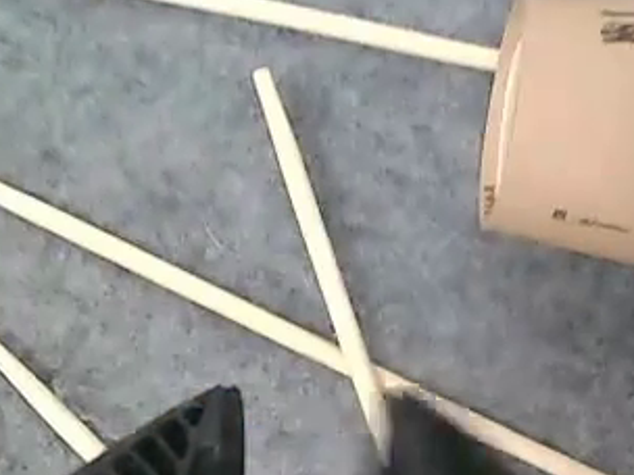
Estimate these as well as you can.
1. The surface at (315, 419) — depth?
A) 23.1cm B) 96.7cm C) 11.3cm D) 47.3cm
A
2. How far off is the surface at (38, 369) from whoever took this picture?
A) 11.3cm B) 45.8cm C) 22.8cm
C
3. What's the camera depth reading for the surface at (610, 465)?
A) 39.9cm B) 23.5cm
B
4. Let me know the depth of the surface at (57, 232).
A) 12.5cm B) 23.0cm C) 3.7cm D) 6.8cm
B
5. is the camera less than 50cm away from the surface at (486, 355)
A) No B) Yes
B
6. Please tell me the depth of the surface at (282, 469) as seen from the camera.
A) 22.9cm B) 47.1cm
A
